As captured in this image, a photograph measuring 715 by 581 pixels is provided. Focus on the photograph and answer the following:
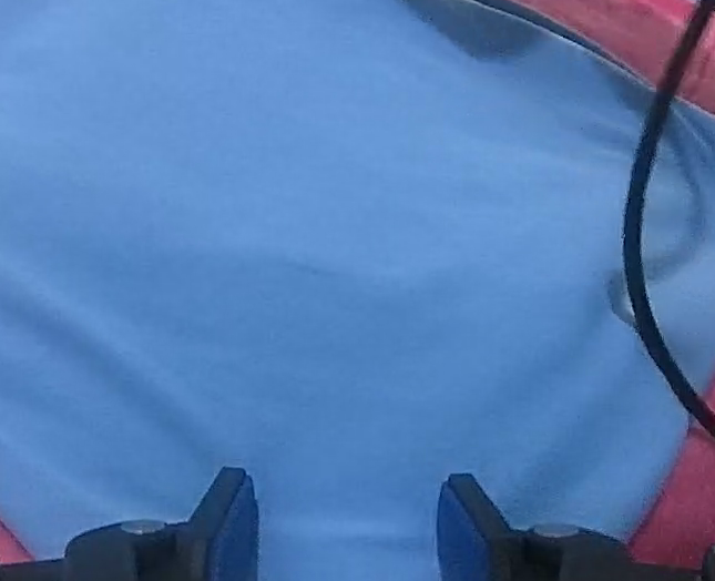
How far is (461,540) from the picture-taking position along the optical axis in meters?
0.123

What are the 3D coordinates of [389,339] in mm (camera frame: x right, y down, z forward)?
(7, 11, 180)

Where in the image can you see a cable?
(633, 210)

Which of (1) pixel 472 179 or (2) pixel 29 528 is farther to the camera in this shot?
(1) pixel 472 179

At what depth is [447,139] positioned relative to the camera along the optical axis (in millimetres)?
226

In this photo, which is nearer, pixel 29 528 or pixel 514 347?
pixel 29 528

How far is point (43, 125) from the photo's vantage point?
191 millimetres

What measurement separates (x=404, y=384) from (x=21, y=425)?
79mm

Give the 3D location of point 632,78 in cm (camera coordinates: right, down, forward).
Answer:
(9.2, -7.1, 26.0)

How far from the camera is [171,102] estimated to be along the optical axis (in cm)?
20.9

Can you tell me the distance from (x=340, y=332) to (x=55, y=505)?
7.0 cm

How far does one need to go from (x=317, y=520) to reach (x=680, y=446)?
0.298 ft

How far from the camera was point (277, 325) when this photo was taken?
17.5 cm

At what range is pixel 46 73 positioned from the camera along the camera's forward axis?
0.671 feet

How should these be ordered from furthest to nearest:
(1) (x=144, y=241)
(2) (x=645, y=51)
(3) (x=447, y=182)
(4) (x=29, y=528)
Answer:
1. (2) (x=645, y=51)
2. (3) (x=447, y=182)
3. (1) (x=144, y=241)
4. (4) (x=29, y=528)

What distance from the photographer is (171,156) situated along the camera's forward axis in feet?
0.636

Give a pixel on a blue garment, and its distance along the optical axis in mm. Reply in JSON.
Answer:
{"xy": [227, 164], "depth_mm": 198}

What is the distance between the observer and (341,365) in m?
0.174

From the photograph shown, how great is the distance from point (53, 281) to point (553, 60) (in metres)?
0.173
